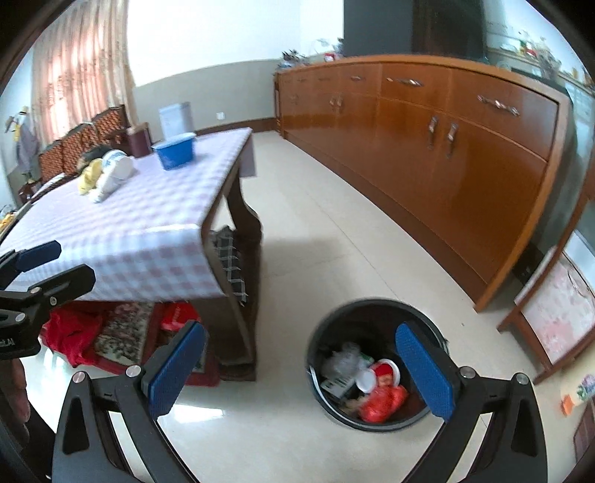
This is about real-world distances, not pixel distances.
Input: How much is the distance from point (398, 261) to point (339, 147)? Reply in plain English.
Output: ~32.2in
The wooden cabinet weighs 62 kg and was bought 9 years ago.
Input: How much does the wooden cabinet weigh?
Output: The wooden cabinet weighs 62 kg.
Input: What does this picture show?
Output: It shows a living space seen from a gripper's camera, with an open bin of rubbish on the floor near a table and a wooden cabinet.
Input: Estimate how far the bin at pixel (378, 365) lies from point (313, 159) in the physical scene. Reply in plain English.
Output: It comes to 60.8in.
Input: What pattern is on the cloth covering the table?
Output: A checked pattern
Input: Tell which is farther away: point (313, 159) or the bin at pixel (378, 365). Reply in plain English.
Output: The more distant is point (313, 159).
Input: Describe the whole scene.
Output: A room with a pale tiled floor has a cloth-covered table on the left and a long brown wooden cabinet along the right. A black bin with some rubbish in it stands on the floor between the gripper's blue-padded jaws. Patterned chairs and a curtain can be seen at the back left.
